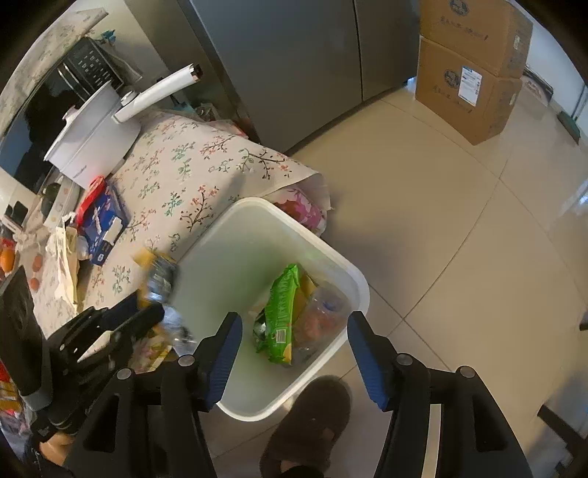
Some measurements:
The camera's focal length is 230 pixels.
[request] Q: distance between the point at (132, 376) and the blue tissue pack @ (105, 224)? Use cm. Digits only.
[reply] 31.6
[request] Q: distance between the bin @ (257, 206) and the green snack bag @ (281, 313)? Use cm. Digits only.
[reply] 19.4
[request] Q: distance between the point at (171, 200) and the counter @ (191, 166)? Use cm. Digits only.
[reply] 5.8
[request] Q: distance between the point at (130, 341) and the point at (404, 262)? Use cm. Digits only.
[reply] 51.9
